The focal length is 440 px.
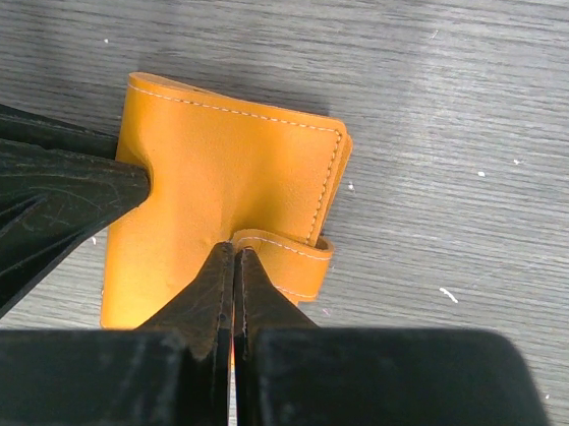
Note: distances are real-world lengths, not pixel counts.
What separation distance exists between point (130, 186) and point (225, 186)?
31mm

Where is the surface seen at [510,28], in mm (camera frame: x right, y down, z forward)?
(69, -57, 141)

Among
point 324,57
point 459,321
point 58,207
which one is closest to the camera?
point 58,207

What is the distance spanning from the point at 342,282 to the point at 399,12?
0.327 ft

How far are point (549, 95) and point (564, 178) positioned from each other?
31 mm

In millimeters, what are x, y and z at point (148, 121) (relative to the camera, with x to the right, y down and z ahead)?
(-45, -30, 139)

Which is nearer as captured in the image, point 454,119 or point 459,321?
point 454,119

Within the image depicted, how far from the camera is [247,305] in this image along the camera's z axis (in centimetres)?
9.1

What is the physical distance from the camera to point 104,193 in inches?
5.25

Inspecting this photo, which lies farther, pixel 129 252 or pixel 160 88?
pixel 129 252

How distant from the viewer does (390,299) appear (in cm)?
18.3

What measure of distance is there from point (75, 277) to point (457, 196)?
156 mm

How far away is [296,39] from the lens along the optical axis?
0.465 ft

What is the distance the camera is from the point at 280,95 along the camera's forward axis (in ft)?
0.490

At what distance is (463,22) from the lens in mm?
140

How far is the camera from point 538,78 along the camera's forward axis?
0.147 meters

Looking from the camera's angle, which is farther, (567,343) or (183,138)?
(567,343)

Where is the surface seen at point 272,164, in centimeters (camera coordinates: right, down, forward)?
(-0.4, -1.6, 14.3)

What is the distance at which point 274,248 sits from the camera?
0.153 m

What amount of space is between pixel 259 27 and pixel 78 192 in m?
0.077

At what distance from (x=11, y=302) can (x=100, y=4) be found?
0.098 metres

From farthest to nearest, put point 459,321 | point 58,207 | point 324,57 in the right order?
1. point 459,321
2. point 324,57
3. point 58,207

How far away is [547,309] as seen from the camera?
7.24 inches
